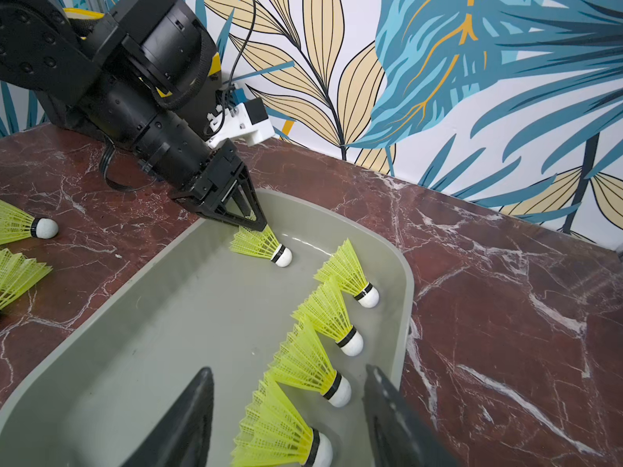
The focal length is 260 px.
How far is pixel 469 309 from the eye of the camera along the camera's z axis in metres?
0.369

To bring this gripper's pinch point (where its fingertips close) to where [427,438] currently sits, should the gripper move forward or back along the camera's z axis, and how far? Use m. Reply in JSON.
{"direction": "back", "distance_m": 0.029}

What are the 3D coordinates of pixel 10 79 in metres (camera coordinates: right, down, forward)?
(-0.197, -0.094, 0.152)

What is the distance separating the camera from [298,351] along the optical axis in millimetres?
237

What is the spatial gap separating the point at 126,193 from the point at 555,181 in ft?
2.446

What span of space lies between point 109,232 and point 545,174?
72.6 cm

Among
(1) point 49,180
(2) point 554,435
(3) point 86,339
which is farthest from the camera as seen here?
(1) point 49,180

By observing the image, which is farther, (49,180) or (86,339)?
(49,180)

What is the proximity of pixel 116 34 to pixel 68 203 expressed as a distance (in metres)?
0.326

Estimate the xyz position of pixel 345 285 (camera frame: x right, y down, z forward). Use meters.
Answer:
(0.040, 0.059, 0.326)

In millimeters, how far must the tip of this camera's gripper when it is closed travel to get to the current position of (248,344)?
210

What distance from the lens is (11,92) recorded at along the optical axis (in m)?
0.504

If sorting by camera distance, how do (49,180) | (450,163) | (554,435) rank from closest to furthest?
(554,435)
(49,180)
(450,163)

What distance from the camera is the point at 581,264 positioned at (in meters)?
0.462

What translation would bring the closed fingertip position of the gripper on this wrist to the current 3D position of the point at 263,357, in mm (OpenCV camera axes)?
(-44, 74, 182)

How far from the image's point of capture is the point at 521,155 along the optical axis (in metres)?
0.497

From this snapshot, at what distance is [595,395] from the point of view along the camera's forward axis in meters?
0.319

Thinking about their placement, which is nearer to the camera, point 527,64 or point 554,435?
point 554,435

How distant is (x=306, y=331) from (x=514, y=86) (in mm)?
488

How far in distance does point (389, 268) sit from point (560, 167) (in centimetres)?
39.2

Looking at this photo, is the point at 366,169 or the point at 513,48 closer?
the point at 513,48

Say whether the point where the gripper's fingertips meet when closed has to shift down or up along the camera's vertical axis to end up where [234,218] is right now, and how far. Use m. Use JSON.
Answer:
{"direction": "up", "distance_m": 0.065}

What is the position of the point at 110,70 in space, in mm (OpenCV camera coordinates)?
(-166, -125, 199)

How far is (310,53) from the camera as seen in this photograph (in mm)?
512

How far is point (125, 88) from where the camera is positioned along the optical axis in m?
0.208

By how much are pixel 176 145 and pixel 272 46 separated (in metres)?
0.401

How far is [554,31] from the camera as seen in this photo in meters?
0.399
